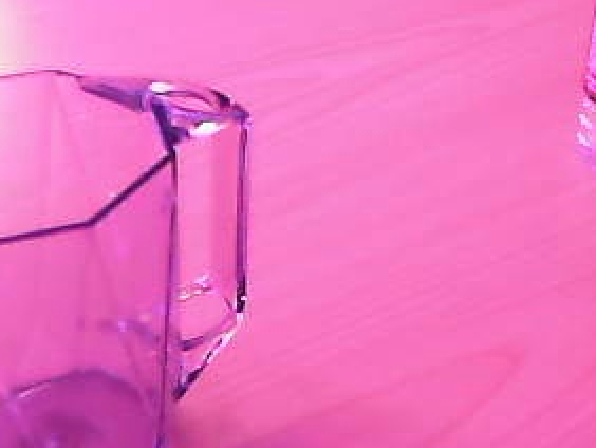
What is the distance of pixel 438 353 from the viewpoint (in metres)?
0.322

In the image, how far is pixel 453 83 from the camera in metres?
0.476

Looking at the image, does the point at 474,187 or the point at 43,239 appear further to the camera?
the point at 474,187

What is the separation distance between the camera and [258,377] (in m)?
0.316

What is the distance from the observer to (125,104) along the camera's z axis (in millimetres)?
261

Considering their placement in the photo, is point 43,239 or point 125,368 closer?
point 43,239

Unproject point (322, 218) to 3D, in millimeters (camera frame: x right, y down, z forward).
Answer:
(10, -2, 385)

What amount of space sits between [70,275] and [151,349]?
1.66 inches

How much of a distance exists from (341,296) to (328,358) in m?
0.030

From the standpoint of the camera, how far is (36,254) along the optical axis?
209 mm

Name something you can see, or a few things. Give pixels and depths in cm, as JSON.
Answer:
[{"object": "mug", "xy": [28, 280], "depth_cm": 21.2}]

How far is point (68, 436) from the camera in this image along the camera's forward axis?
0.247 meters

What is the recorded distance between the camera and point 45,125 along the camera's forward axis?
0.892 feet

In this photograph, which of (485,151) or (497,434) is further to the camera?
(485,151)

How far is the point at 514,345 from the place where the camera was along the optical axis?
0.325m

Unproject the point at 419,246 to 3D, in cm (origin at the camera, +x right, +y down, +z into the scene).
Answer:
(4.7, 0.9, 36.9)

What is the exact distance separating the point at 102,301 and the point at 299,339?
11.6 centimetres

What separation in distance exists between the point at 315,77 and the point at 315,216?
0.121 metres
